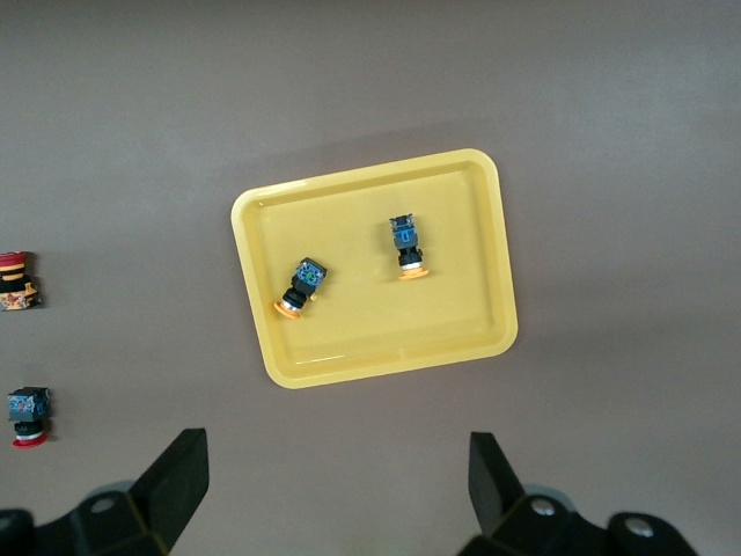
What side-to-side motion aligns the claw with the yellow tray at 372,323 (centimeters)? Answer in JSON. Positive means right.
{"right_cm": 1.3}
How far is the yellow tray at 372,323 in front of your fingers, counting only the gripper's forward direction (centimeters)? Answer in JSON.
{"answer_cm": 43.8}
